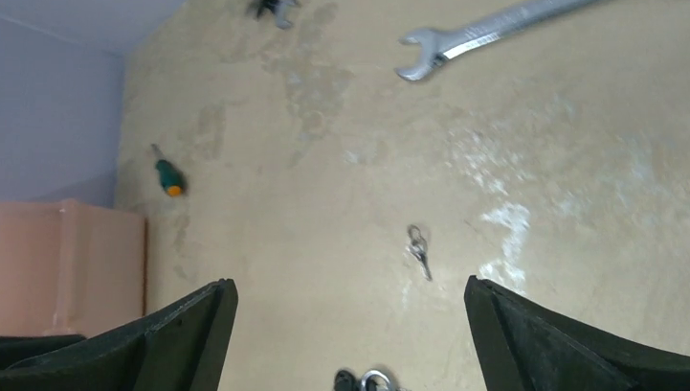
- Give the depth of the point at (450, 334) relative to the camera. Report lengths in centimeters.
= 29.6
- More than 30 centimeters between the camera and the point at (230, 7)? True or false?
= true
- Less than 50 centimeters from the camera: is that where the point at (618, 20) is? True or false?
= true
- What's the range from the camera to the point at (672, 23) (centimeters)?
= 22.6
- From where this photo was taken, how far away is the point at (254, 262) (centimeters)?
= 46.8
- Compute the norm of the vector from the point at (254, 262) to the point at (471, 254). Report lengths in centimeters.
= 26.2
